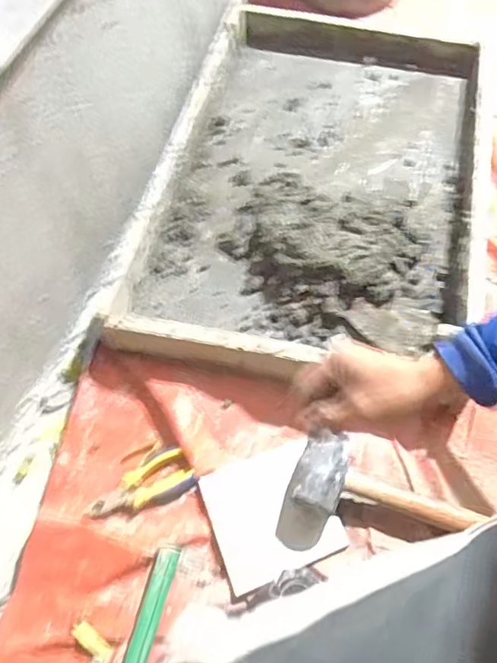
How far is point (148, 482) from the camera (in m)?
0.701
